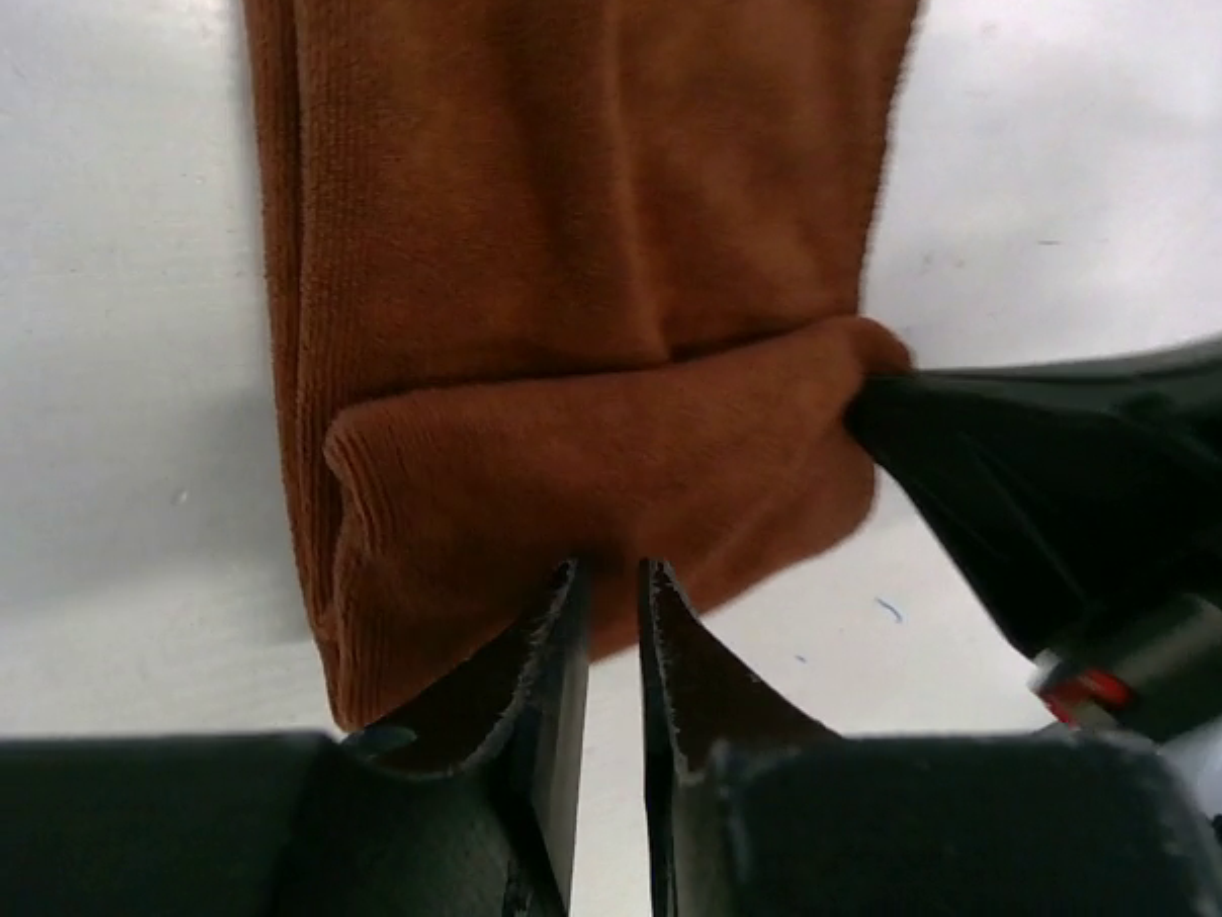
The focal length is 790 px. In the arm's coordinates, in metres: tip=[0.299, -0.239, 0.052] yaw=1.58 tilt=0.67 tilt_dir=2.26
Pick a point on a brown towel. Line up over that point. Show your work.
Brown towel: pixel (573, 177)
Spot straight below the gripper: (577, 528)
Offset right in the picture ≈ 0.012 m
Offset up in the picture ≈ 0.066 m
Picture right, in the arm's axes = (cos(yaw), sin(yaw)) = (cos(1.58), sin(1.58)) = (-0.009, 1.000)
Picture up, in the arm's axes = (-sin(yaw), cos(yaw)) = (-1.000, -0.009)
Move = offset right × picture right + offset up × picture up = 0.012 × (-0.009, 1.000) + 0.066 × (-1.000, -0.009) = (-0.066, 0.011) m
Goal = tip + move = (0.299, -0.239) + (-0.066, 0.011) = (0.233, -0.228) m
Length of the move = √((-0.066)² + 0.011²) = 0.067 m
Lined up before moving (within 0.02 m)? 0.067 ≥ 0.02, so no
